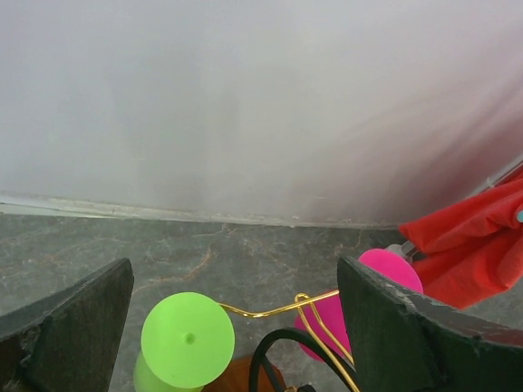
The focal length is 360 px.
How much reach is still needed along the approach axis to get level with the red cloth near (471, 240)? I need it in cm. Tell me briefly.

18.9 cm along the approach axis.

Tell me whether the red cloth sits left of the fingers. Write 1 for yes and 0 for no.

0

